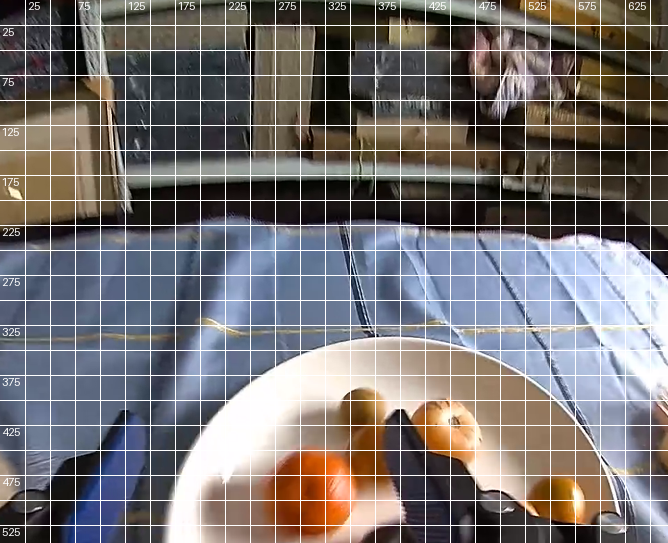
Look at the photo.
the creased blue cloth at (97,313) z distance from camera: 33.4 cm
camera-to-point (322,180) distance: 124.6 cm
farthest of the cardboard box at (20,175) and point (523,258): the cardboard box at (20,175)
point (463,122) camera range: 121.3 cm
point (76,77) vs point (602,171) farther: point (602,171)
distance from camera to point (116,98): 102.7 cm
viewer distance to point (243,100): 111.7 cm
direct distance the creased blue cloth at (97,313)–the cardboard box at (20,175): 95.5 cm
